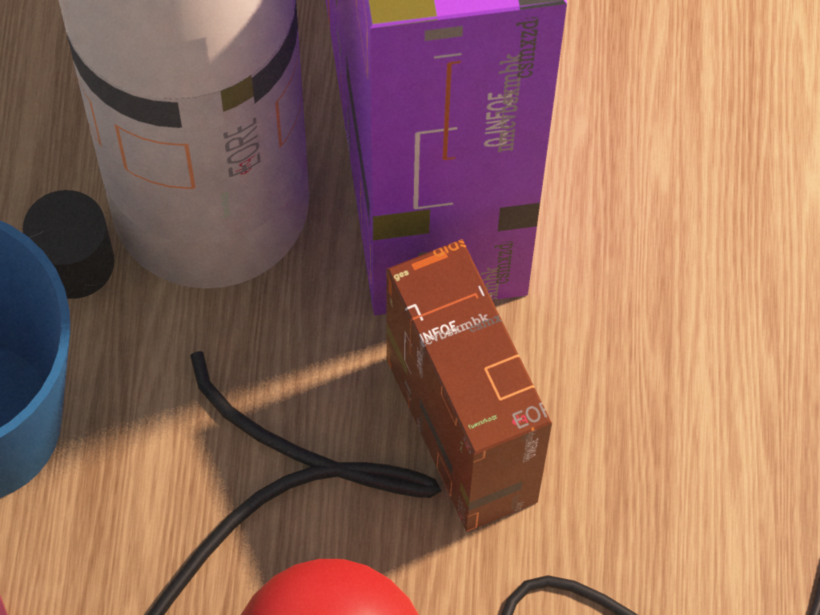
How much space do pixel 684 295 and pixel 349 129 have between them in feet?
0.460

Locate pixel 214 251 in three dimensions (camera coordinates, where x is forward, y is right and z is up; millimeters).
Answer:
(870, -71, 20)

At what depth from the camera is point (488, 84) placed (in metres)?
0.741

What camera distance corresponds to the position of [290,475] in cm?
86.6

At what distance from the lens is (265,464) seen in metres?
0.873

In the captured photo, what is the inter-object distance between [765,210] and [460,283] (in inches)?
6.33

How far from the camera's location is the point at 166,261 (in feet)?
2.898

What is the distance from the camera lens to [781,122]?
93.0cm

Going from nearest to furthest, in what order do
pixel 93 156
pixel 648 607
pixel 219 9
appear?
pixel 219 9, pixel 648 607, pixel 93 156

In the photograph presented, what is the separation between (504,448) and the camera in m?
0.794

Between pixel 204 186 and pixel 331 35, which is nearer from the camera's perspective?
pixel 204 186

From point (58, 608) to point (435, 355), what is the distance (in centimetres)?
16.9

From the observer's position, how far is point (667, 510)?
0.867m

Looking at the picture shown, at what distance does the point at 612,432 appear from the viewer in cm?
87.9

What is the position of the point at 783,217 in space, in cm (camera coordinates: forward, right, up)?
(91.4, 14.2, 3.4)

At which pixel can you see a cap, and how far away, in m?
[72,239], 0.873 m

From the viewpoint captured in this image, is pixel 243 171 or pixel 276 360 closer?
pixel 243 171

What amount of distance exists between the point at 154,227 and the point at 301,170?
58 mm
